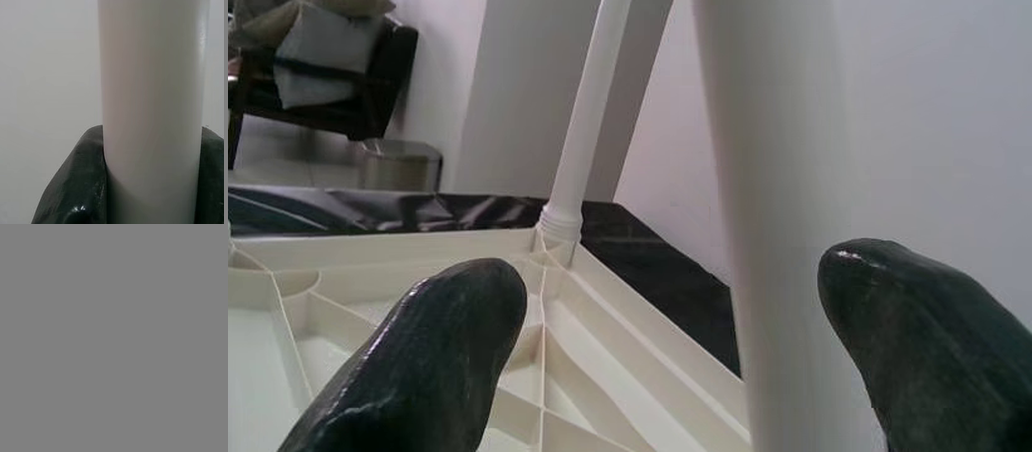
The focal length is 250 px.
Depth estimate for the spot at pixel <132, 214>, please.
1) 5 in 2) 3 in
2)
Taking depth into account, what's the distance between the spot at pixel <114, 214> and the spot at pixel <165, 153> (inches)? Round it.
1 in.
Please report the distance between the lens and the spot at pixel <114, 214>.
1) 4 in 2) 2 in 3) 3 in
3)
